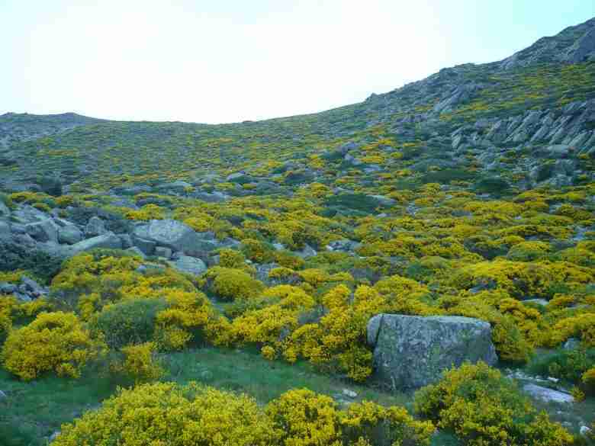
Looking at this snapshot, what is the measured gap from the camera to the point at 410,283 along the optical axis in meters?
15.1

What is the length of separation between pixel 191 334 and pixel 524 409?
740 centimetres

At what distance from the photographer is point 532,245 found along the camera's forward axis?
19422 millimetres

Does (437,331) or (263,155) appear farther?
(263,155)

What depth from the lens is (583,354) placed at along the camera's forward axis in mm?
8875

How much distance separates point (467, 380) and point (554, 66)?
83.7 meters

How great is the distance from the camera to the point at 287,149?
205ft

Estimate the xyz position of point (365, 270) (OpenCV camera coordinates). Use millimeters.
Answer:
(2922, 2047, 17344)

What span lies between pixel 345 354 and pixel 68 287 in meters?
8.96

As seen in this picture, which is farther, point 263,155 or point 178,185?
point 263,155

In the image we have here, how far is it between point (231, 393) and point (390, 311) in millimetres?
5289

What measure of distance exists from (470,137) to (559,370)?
47.4m

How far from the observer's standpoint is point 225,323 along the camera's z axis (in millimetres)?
10688

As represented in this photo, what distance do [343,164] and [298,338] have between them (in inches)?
1576

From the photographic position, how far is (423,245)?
21781mm

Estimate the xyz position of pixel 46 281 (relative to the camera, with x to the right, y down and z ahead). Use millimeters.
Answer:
(-8481, 1988, 13562)

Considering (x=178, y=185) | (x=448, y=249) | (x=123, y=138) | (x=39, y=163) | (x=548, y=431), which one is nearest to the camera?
(x=548, y=431)

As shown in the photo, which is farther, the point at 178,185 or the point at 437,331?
the point at 178,185

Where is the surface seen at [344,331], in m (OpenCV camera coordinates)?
(1.16, 2.67, 9.87)

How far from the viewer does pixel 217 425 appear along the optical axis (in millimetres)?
5477

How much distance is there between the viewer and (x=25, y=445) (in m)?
5.87

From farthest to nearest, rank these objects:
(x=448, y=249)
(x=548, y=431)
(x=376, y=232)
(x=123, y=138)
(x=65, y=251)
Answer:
(x=123, y=138) > (x=376, y=232) > (x=448, y=249) > (x=65, y=251) > (x=548, y=431)

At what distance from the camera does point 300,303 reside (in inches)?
493
